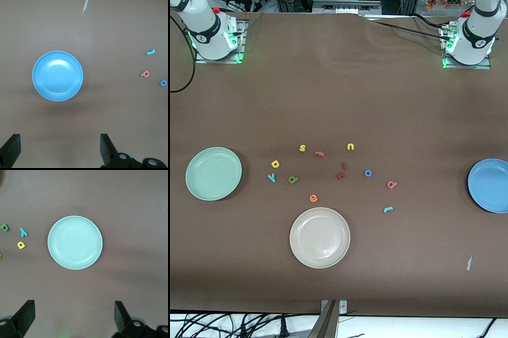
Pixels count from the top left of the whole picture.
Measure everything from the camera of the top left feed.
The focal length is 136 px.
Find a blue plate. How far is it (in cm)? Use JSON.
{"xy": [58, 75], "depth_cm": 54.4}
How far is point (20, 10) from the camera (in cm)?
49.9
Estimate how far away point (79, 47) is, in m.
0.533
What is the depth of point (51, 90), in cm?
55.3
